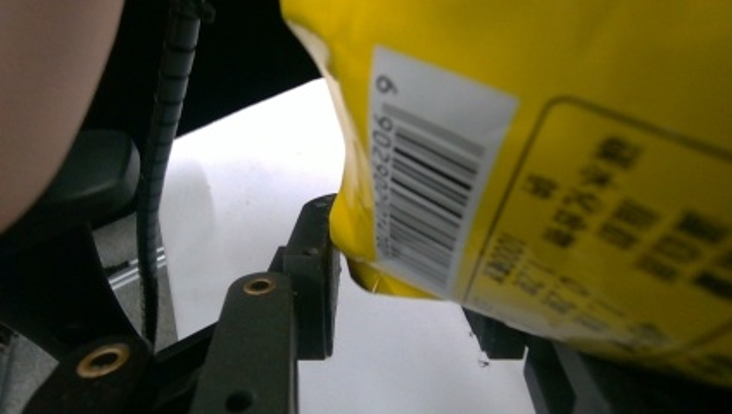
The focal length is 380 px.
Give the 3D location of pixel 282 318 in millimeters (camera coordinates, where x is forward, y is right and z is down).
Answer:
(65, -14, 19)

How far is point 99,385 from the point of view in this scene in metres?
0.054

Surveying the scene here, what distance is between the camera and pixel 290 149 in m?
0.325

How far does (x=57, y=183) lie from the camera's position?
0.747 ft

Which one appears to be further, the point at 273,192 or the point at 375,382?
the point at 273,192

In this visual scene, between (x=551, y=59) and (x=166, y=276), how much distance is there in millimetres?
285

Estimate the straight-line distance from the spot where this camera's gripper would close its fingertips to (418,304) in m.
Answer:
0.108

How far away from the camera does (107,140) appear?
0.867 ft

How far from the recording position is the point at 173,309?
0.239 m

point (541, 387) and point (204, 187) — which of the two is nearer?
point (541, 387)

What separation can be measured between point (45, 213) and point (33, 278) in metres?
0.090

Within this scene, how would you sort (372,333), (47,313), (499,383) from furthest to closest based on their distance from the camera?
(47,313)
(372,333)
(499,383)

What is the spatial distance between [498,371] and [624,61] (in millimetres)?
173

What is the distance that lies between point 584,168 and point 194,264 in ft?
0.870

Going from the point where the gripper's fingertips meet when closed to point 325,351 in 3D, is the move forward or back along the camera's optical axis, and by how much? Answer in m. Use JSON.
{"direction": "back", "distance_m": 0.028}

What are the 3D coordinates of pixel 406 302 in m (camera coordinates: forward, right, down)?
(0.209, 0.023, 0.053)

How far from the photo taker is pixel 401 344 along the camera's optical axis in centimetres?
19.4

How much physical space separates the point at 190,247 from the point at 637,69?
0.932ft

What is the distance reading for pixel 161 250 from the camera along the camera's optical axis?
0.921 feet

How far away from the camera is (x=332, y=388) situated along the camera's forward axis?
7.31 inches

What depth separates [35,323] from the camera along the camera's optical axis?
299 mm

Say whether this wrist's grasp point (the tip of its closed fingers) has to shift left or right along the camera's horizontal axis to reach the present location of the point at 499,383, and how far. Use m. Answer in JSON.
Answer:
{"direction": "right", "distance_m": 0.053}

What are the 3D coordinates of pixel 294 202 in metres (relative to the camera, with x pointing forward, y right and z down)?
(0.280, -0.053, -0.003)

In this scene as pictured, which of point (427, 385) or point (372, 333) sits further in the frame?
point (372, 333)

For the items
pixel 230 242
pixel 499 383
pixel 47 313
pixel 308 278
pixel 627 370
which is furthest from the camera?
pixel 47 313

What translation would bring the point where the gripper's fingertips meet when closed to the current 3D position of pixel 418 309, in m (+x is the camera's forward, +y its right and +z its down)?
(0.092, 0.020, 0.050)

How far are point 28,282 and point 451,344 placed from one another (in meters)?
0.301
